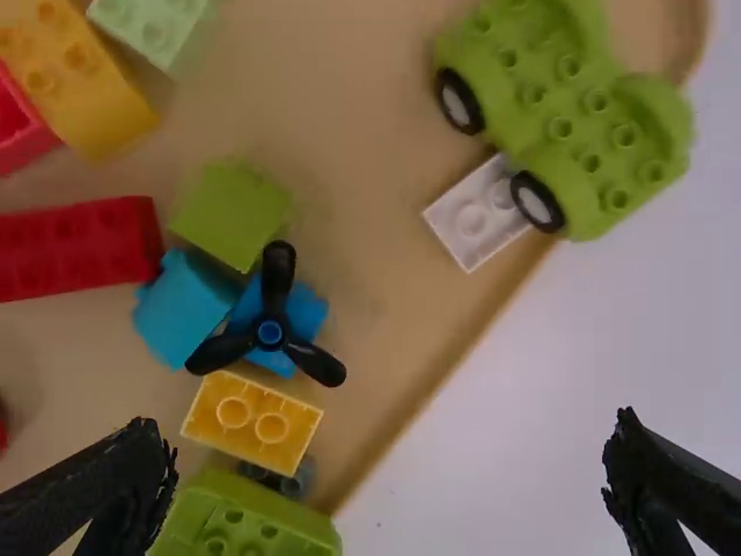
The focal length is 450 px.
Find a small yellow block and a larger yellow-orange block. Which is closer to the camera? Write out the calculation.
Small yellow block: pixel (252, 421), depth ≈ 17.9 cm
Larger yellow-orange block: pixel (75, 75), depth ≈ 15.5 cm
Compare the depths: 15.5 < 17.9
Closer: larger yellow-orange block
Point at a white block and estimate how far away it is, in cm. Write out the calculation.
Location: (475, 216)
Endpoints: (442, 243), (509, 194)
Apparent size = √((509 − 442)² + (243 − 194)²) = 83 px
Actual size ≈ 3.5 cm
Distance = focal length × actual size ÷ apparent size = 450 × 3.5 ÷ 83 = 19.0 cm
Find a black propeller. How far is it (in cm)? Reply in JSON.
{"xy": [269, 334], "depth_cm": 16.8}
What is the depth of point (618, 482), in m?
0.091
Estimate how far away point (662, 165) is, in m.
0.162
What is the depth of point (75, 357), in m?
0.193
